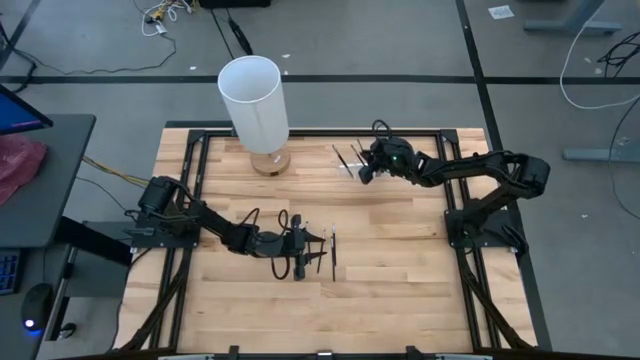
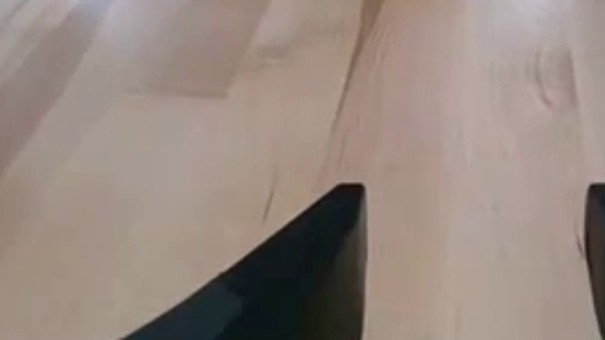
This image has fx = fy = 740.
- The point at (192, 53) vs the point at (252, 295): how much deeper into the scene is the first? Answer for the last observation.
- 25.4 cm
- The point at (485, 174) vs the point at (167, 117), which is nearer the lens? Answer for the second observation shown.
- the point at (485, 174)
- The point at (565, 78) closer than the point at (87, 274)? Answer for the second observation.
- no
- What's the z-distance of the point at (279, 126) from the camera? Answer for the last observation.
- 28.5 cm
